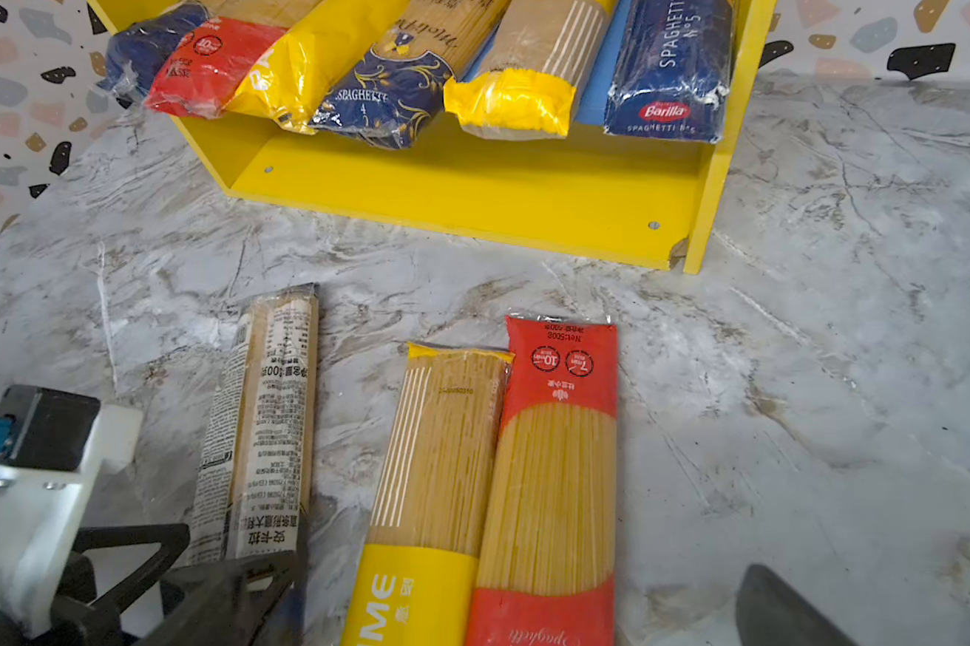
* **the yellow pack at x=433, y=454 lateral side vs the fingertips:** Left
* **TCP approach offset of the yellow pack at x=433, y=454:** 0.199 metres
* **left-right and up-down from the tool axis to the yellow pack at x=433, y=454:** 0.038 metres to the left and 0.147 metres down
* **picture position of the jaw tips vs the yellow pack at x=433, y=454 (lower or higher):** Lower
